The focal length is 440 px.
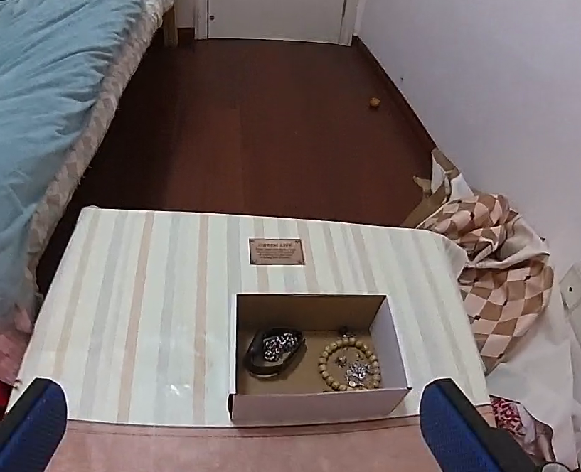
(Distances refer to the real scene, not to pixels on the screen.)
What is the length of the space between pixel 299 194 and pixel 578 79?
93.4 centimetres

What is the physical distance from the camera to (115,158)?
4.804 ft

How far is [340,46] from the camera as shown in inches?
98.14

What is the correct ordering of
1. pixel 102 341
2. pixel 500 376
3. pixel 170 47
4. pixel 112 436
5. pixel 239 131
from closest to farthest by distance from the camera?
1. pixel 112 436
2. pixel 102 341
3. pixel 500 376
4. pixel 239 131
5. pixel 170 47

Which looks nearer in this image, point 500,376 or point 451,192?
point 500,376

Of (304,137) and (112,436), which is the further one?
(304,137)

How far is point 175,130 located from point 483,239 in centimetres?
119.7

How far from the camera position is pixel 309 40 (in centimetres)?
246.5

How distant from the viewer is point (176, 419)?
1.385 feet

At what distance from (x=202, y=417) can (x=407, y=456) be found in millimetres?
229

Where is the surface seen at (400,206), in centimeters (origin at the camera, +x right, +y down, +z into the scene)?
(37.9, -10.2, 146.2)

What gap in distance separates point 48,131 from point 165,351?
1.345ft

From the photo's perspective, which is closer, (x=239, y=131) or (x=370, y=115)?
(x=239, y=131)

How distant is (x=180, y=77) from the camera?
1963 mm

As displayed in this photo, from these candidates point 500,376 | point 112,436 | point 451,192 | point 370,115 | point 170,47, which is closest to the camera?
point 112,436

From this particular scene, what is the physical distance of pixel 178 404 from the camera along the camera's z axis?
434mm

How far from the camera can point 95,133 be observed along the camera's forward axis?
0.827 m

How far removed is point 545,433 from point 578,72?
2.622 feet

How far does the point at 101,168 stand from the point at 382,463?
1.352 meters

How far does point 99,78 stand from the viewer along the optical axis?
0.839 meters

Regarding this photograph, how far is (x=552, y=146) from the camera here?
95.3 cm

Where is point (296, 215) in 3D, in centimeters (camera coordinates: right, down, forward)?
(1.8, -6.5, 136.3)

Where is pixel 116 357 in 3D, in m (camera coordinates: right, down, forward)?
(-0.200, 0.141, 0.463)
